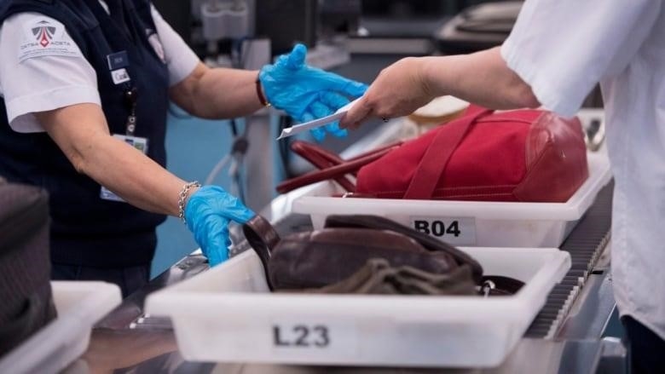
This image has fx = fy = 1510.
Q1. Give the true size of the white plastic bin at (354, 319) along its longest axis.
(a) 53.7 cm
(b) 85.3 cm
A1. (a)

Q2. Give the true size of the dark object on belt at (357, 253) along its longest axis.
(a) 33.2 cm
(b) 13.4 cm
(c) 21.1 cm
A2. (a)

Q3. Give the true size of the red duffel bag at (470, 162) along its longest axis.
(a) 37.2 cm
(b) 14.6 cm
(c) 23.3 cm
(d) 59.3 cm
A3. (d)

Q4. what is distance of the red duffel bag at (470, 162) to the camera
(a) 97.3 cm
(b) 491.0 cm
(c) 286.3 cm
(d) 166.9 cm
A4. (c)

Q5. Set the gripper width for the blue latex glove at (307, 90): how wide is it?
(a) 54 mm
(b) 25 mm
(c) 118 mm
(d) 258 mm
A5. (c)

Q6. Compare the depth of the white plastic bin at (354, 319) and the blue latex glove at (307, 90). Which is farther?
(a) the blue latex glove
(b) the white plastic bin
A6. (a)

